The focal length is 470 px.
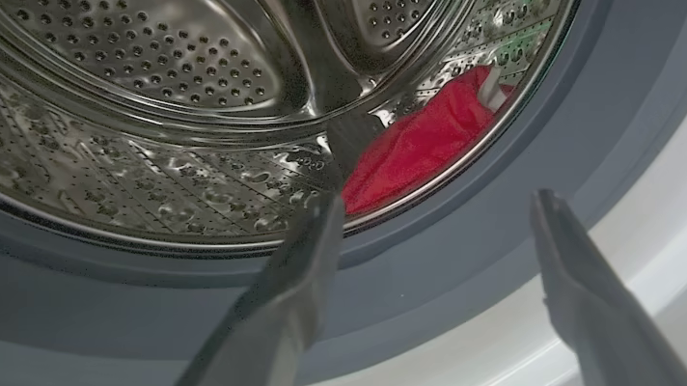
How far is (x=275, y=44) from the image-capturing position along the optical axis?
535 mm

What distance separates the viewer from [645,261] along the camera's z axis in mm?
245

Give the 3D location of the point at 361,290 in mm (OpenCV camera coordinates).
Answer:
(9, 50, 247)

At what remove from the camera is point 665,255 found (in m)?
0.240

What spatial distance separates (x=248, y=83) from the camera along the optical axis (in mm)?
562

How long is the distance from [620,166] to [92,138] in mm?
476

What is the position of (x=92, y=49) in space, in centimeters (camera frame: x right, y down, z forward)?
(-24.1, -14.1, 52.0)

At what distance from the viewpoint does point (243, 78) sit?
557 millimetres

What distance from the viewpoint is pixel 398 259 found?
0.842ft

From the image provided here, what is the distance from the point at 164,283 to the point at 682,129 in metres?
0.257

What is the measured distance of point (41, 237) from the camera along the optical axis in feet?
0.811

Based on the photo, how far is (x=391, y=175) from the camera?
1.037ft

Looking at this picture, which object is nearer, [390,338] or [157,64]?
[390,338]

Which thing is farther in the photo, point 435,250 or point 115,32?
point 115,32

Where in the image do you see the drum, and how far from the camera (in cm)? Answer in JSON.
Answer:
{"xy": [123, 38], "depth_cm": 51.7}

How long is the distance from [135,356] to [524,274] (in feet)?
0.559

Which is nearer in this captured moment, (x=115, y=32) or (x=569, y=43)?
(x=569, y=43)

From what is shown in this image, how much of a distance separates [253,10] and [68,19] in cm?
16.8
